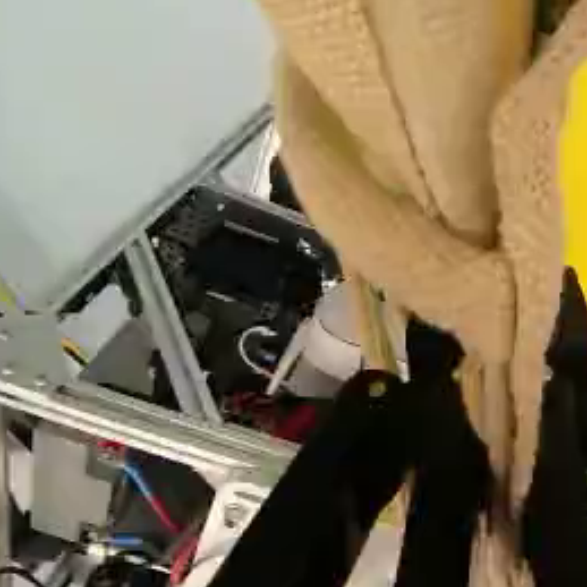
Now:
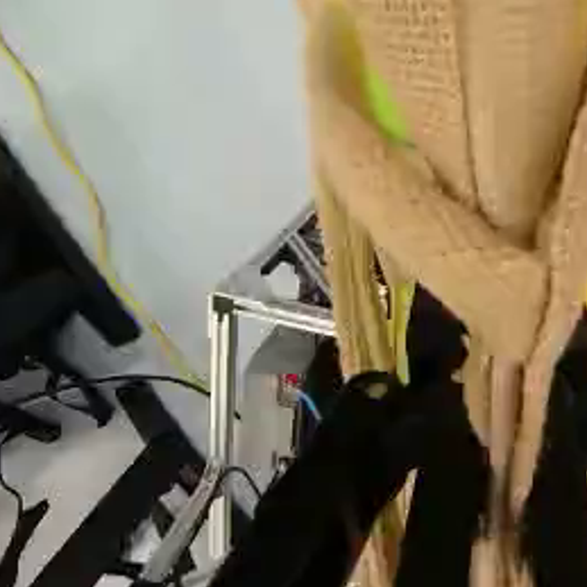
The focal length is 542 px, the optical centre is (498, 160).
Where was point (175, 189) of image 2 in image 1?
[6, 78]
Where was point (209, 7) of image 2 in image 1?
out of view
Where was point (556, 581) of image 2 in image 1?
on the gripper
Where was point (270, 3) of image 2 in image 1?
out of view
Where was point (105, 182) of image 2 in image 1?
out of view
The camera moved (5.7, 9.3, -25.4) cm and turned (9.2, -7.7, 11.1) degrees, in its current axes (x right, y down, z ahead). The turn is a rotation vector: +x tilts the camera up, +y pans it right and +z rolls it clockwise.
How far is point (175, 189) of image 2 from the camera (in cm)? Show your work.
Same point in image 1: (6, 78)
Lens distortion: too large to triangulate
Depth by eye ≈ 120.9 cm
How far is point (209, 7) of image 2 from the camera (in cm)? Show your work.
Same point in image 1: out of view, so can't triangulate
Depth by eye ≈ 106.8 cm
